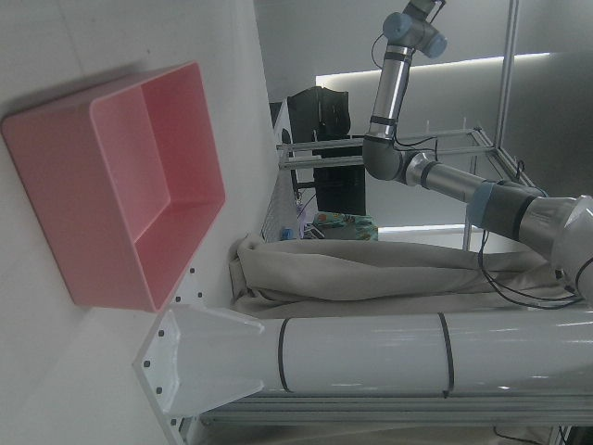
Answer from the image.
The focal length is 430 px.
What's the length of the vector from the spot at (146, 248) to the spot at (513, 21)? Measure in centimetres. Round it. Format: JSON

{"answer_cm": 135}

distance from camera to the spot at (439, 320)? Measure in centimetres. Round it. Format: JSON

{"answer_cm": 70}

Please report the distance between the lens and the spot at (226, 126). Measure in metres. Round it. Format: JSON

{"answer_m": 1.14}

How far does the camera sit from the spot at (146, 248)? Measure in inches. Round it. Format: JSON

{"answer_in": 24}

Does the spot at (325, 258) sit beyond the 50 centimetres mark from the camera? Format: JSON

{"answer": true}

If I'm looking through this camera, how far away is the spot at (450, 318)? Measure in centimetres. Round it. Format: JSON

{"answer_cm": 70}

